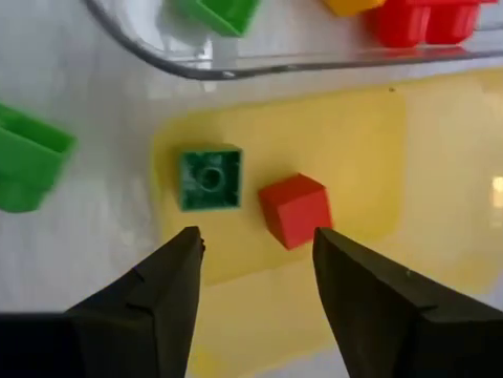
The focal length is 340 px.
Q: In the camera view, does sliding the red cube near (294, 208) toward the green block near (209, 179) mean moving it right or left?
A: left
Q: Which way should the yellow tray near (357, 138) be pushed to move it toward the nearest side edge of the photo, right or left?
A: right
